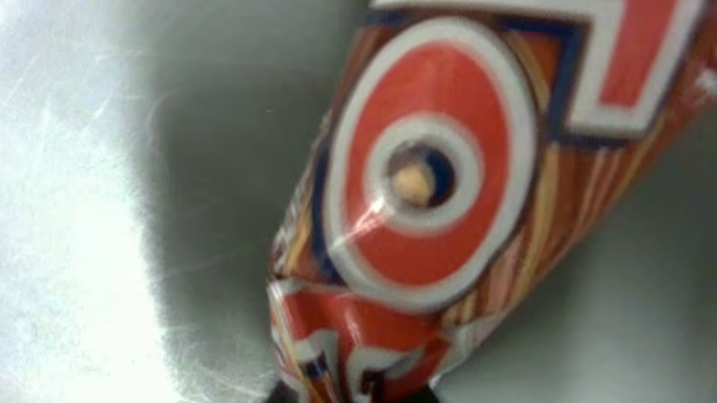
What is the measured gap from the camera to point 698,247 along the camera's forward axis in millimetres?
91

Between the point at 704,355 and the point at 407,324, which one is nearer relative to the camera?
the point at 407,324

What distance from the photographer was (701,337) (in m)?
0.095

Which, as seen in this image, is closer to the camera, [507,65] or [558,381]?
[507,65]

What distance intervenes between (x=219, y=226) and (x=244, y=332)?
21mm

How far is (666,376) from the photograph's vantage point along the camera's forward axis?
97 mm

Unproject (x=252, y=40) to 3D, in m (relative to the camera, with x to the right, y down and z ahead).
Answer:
(-0.017, -0.025, 0.077)

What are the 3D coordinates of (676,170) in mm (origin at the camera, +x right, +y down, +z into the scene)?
(55, -5, 87)

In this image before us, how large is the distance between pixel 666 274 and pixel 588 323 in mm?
16

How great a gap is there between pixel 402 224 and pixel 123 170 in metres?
0.049

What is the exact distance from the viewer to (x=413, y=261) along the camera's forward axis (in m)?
0.066

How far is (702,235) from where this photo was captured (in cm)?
9.0

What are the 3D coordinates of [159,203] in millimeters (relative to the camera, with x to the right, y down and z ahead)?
(-34, 0, 84)

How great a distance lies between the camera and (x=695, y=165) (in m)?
0.087

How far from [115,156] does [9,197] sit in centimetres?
2.1

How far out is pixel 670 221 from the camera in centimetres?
8.9

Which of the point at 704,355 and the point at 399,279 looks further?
the point at 704,355

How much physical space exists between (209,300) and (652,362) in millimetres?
86

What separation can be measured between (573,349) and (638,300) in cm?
1.5

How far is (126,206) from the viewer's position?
8.4 centimetres

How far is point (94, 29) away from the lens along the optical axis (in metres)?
0.075
